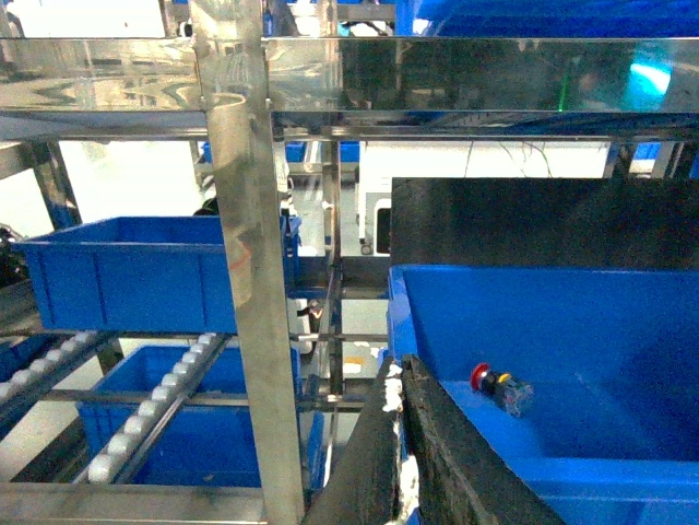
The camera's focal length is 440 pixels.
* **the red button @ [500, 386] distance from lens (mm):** 540
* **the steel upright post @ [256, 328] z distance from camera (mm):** 300
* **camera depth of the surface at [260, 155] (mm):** 248
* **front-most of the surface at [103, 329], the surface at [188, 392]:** surface at [188, 392]
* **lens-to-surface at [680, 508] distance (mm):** 251
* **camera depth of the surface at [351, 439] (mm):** 74
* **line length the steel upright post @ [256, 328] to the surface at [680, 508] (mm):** 272
